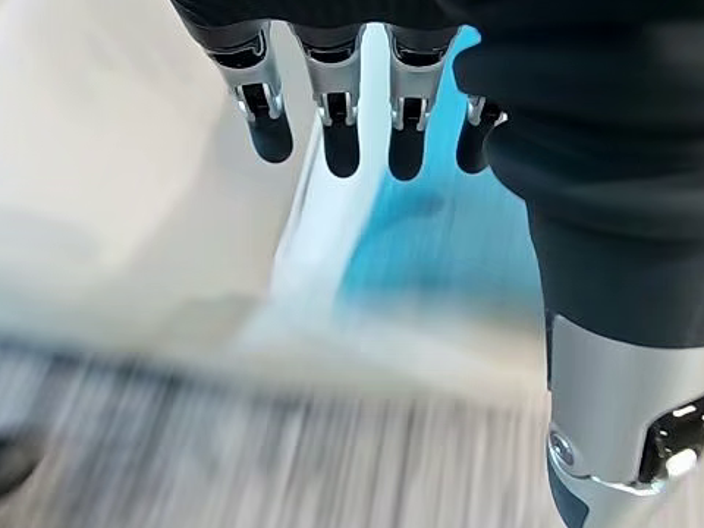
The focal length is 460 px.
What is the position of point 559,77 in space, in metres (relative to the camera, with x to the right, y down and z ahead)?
(0.023, -0.021, 0.049)

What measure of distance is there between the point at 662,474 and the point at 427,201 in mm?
181

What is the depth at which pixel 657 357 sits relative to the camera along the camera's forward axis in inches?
2.47

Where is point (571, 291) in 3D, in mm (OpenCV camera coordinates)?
(33, 4, 67)

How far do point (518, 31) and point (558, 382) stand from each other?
0.06 meters

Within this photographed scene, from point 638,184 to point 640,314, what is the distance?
1.9cm

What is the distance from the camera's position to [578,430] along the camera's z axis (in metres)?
0.08

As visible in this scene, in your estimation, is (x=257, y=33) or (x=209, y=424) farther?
(x=209, y=424)

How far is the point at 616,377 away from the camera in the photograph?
0.07m

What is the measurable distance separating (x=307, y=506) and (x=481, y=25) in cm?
74.1

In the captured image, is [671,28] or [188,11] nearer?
[671,28]

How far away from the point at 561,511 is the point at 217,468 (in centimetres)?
60.5

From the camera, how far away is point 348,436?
2.431 feet

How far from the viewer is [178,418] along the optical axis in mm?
604

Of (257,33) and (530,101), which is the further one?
(257,33)

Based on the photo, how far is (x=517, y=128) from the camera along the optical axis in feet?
0.20

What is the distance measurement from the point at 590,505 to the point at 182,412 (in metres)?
0.60

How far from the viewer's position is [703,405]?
6.7cm

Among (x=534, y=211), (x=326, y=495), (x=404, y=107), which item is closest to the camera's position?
(x=534, y=211)

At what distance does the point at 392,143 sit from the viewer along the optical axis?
18.0 cm

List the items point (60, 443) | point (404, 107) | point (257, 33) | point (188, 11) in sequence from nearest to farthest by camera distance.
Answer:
point (188, 11) → point (257, 33) → point (404, 107) → point (60, 443)

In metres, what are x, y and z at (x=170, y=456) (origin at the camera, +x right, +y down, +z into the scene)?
(-0.228, 0.243, 0.591)

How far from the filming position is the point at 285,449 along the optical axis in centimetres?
67.7
